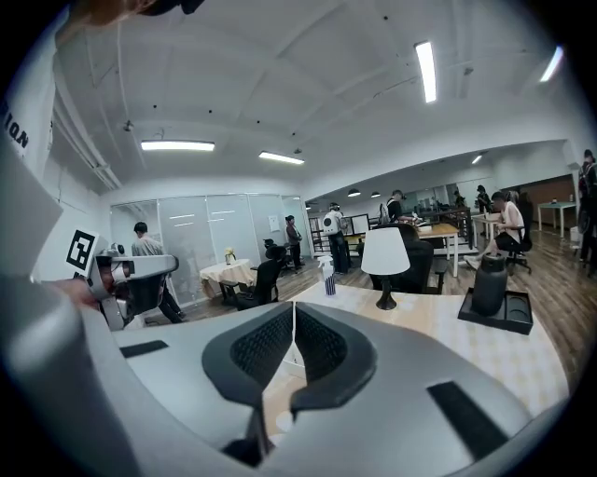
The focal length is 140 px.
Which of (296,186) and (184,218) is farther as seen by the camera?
(296,186)

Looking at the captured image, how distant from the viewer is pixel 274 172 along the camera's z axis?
4284 mm

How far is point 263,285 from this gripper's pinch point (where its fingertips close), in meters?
1.452

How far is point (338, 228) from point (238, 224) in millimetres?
2395

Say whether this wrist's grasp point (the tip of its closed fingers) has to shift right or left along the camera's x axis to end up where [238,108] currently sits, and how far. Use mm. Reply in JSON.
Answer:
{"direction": "left", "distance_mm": 1112}

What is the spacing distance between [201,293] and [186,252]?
94.0cm

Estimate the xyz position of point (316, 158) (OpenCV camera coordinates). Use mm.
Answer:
(677, -2509, 4281)

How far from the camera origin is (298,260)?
4.210m

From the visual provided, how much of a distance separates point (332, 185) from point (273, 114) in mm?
2528

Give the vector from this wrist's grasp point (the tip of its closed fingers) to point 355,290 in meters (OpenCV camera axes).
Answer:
(0.372, 0.285, 0.686)

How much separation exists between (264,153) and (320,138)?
2004mm

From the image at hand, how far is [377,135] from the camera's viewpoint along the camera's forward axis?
9.222 ft

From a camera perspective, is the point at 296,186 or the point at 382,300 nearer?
the point at 382,300

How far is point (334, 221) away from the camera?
2.778m

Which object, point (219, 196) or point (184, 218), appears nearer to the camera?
point (184, 218)

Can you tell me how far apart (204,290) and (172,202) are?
200.6cm

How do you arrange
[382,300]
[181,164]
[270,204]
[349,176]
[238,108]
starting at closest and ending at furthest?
1. [382,300]
2. [238,108]
3. [181,164]
4. [349,176]
5. [270,204]

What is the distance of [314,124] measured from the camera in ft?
9.833

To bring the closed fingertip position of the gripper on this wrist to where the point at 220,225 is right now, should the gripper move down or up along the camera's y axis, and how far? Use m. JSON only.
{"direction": "up", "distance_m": 0.272}

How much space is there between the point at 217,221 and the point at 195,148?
167.5 centimetres

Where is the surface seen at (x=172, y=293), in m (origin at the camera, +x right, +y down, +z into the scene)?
(-2.588, 1.213, 2.262)

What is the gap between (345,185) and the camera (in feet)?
12.427

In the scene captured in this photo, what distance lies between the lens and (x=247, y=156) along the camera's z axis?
3690 millimetres

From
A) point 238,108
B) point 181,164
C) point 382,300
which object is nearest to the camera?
point 382,300

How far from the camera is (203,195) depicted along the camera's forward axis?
9.534 ft

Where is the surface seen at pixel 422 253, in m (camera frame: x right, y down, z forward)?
(0.686, 0.103, 0.615)

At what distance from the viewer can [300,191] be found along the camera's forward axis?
16.238 ft
